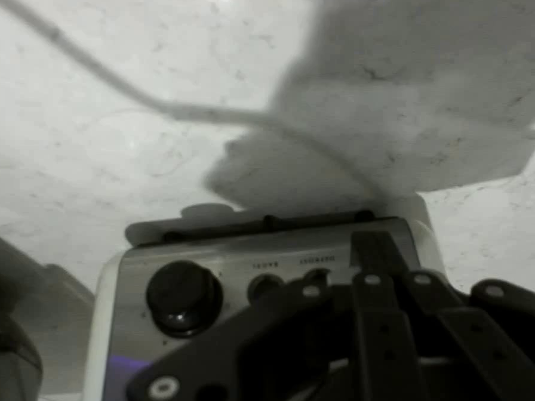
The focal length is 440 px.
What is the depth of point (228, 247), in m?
0.20
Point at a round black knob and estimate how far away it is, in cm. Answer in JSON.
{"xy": [184, 294], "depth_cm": 17.3}
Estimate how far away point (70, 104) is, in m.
0.15
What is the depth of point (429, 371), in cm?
9.3
